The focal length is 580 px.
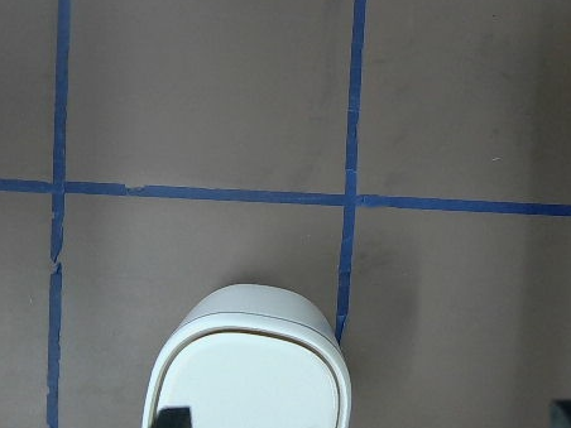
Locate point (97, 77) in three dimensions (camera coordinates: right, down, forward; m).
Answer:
(-0.152, -0.111, 0.485)

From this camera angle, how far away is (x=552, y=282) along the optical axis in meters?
0.50

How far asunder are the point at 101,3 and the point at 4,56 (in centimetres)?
8.9

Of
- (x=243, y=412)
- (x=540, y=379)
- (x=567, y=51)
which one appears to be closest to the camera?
(x=243, y=412)

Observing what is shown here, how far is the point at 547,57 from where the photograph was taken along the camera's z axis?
18.86 inches

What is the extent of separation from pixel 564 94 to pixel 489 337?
0.726 feet

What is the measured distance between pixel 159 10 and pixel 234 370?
29.3 cm

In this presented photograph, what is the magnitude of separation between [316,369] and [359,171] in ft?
0.61

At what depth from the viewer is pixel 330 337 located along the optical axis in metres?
0.43

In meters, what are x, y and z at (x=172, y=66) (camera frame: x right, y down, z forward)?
(-0.092, -0.121, 0.484)

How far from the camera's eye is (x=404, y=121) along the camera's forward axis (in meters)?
0.49

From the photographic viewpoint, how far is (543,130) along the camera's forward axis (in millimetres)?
486

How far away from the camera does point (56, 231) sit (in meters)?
0.50

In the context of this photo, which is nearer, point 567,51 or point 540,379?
point 567,51

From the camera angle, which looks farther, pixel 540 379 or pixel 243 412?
pixel 540 379

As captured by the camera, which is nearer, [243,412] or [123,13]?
[243,412]

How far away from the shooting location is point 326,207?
495 millimetres

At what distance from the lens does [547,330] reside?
0.50 m

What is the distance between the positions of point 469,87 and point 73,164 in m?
0.34

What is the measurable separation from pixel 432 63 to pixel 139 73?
0.24 meters

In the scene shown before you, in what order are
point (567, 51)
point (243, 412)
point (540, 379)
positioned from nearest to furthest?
point (243, 412)
point (567, 51)
point (540, 379)

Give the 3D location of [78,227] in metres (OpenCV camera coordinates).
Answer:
(-0.171, 0.011, 0.500)

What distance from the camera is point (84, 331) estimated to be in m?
0.51
